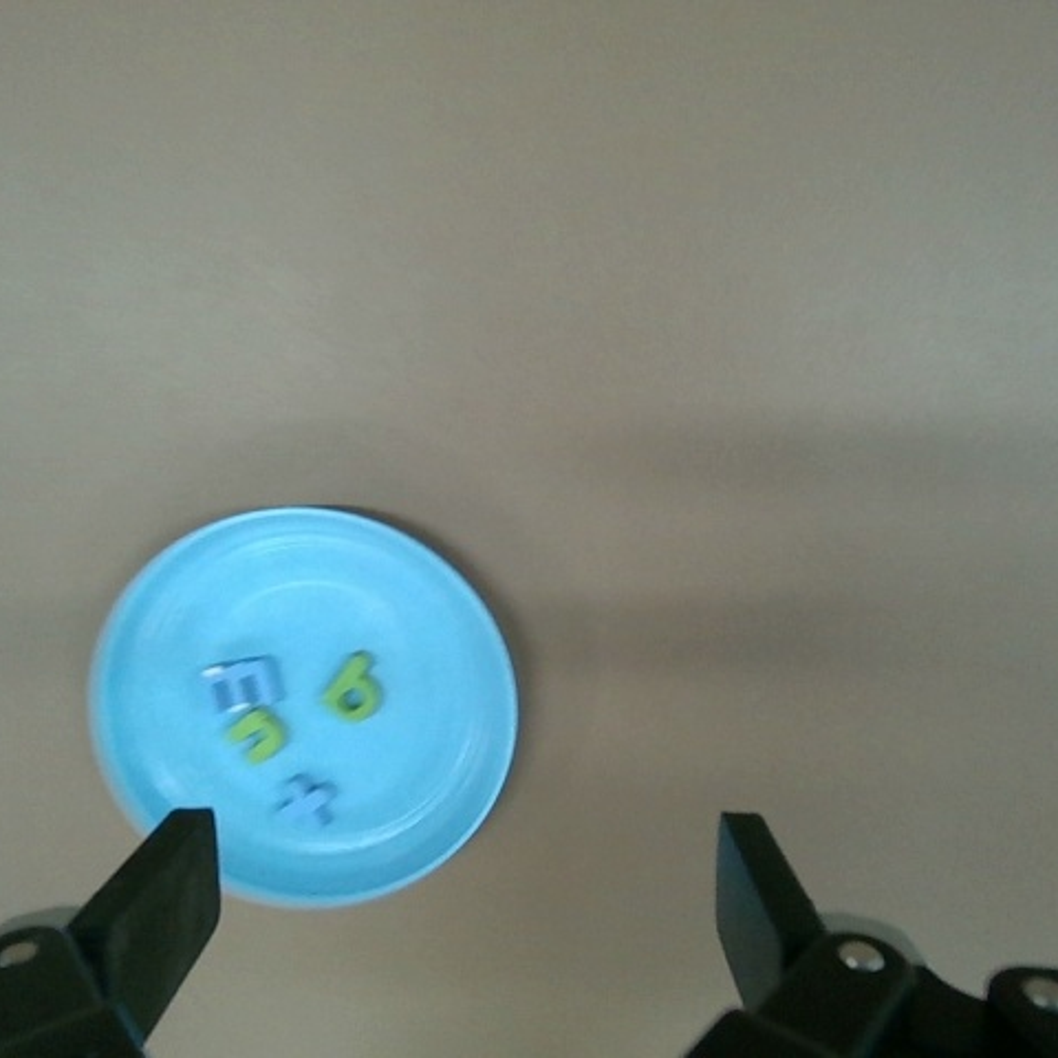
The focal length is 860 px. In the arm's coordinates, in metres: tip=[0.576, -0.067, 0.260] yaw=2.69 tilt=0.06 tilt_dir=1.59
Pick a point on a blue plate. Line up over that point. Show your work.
Blue plate: at (305, 677)
Where the gripper would land: (485, 604)
Gap right in the image ≈ -0.090 m
Gap up in the image ≈ -0.041 m
Image right, in the arm's axes = (cos(yaw), sin(yaw)) = (cos(2.69), sin(2.69)) = (-0.900, 0.436)
Image up, in the arm's axes = (-sin(yaw), cos(yaw)) = (-0.436, -0.900)
Move = gap right × image right + gap up × image up = -0.090 × (-0.900, 0.436) + (-0.041) × (-0.436, -0.900) = (0.099, -0.002) m
New position = tip + move = (0.576, -0.067) + (0.099, -0.002) = (0.675, -0.069) m
Length of the move = √(0.099² + (-0.002)²) = 0.099 m
Lined up before the move (within 0.02 m)? 0.099 ≥ 0.02, so no
